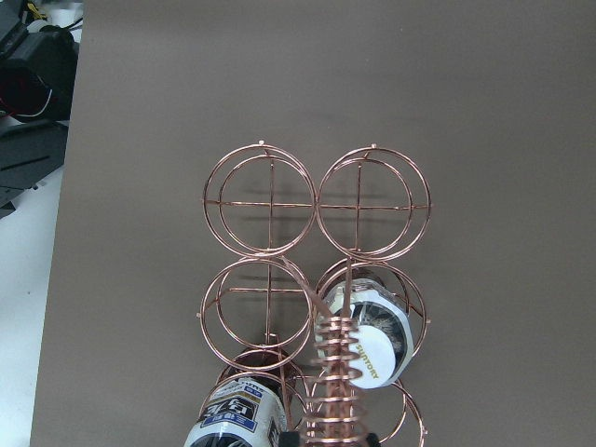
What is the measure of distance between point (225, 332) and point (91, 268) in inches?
6.35

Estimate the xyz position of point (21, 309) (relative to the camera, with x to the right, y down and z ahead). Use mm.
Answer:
(-363, 110, 567)

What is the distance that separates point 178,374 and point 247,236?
165mm

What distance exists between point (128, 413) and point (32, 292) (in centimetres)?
22.5

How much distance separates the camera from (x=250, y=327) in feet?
1.50

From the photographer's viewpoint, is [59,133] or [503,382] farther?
[59,133]

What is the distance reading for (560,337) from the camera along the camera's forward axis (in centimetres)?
44.3

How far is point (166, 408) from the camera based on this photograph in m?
0.46

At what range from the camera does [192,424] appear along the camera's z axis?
1.504 feet

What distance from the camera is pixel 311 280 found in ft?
1.50

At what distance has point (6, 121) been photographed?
0.53m

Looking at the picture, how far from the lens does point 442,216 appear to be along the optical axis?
0.45 m

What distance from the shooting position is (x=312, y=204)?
0.46m

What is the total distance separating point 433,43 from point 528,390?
14.73 inches

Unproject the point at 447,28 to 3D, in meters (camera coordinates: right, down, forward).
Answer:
(0.158, -0.209, 0.458)

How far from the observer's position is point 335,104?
0.46 m

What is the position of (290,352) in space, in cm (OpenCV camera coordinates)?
(-0.9, 13.3, 45.5)

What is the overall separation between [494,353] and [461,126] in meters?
0.24

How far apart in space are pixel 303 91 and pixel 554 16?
276mm

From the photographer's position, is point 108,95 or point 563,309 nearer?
point 563,309
